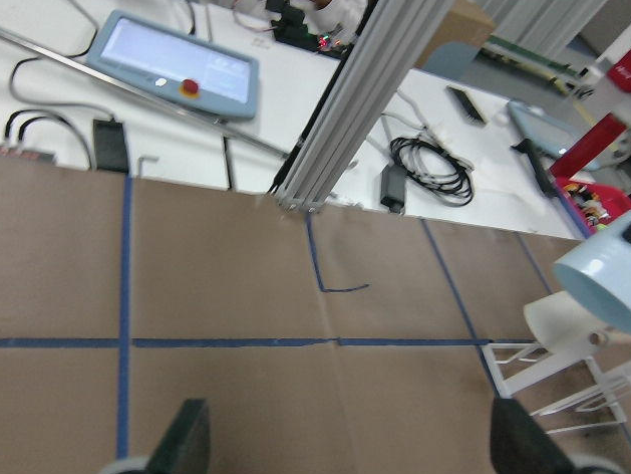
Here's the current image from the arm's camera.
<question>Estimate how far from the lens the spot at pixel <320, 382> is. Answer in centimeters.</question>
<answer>I'd estimate 54.4 centimeters.</answer>
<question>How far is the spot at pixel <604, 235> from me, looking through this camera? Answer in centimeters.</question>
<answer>About 44.7 centimeters from the camera.</answer>
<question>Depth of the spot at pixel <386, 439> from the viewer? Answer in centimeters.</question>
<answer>It's about 53.6 centimeters away.</answer>
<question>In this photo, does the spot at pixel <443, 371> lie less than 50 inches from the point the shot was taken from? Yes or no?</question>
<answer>yes</answer>
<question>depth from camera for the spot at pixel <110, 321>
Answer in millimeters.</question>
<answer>Around 484 millimeters.</answer>
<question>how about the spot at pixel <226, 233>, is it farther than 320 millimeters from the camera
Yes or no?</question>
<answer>yes</answer>
